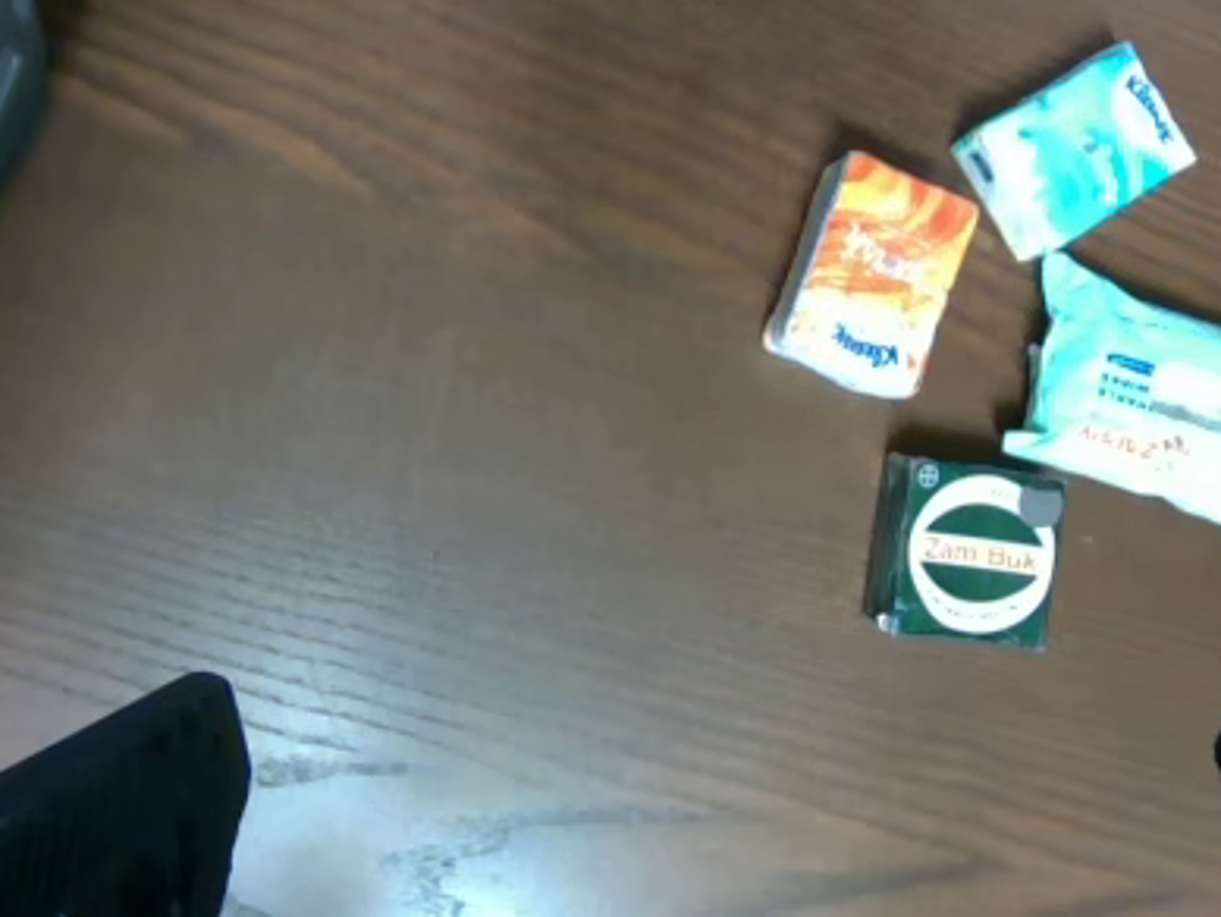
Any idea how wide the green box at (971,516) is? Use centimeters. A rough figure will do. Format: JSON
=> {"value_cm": 7}
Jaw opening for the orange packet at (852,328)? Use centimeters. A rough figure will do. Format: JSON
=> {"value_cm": 5}
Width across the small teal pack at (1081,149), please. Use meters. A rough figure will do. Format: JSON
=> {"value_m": 0.05}
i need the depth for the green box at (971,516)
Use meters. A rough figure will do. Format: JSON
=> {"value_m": 0.36}
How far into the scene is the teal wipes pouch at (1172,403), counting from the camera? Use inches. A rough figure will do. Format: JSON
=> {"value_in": 15}
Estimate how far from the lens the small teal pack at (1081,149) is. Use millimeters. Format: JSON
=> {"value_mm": 368}
